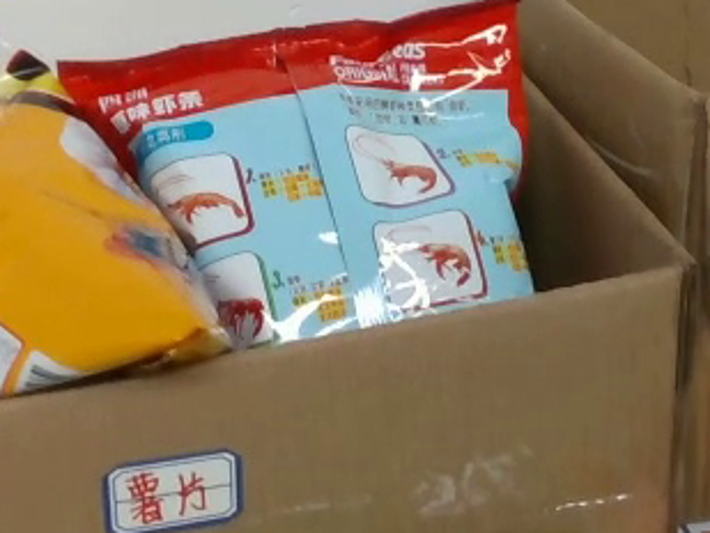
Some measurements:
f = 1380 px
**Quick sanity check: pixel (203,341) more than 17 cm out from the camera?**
Yes.

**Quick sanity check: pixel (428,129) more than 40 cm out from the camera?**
Yes.

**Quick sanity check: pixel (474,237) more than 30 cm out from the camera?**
Yes.

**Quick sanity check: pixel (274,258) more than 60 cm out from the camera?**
No.

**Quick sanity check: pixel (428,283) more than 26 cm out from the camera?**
Yes.

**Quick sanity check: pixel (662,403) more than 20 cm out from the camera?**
Yes.

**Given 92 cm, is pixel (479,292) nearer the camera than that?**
Yes.

